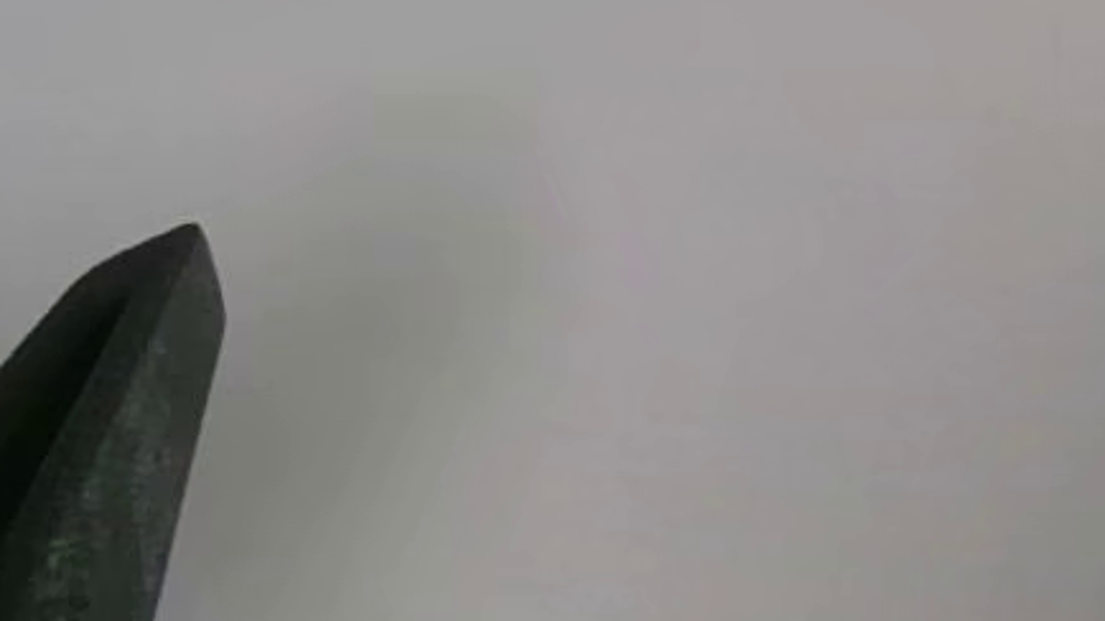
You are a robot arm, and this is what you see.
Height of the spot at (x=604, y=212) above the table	0.000 metres
